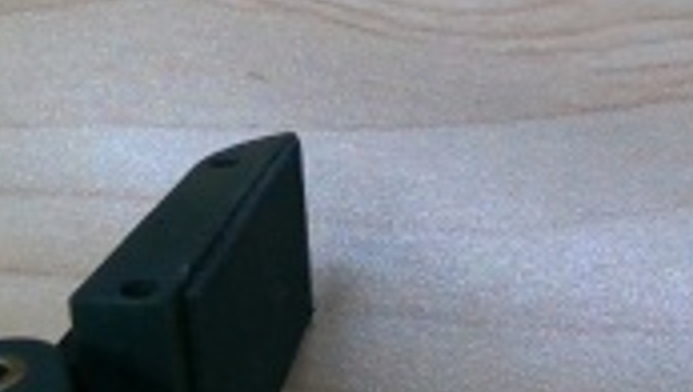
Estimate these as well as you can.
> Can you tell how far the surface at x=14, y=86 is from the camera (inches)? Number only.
5.1
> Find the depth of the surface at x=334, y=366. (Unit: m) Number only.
0.105
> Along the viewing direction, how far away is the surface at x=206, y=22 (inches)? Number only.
5.1
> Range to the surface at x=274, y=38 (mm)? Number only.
127
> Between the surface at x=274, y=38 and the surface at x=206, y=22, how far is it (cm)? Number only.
1.1
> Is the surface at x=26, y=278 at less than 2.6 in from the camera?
no
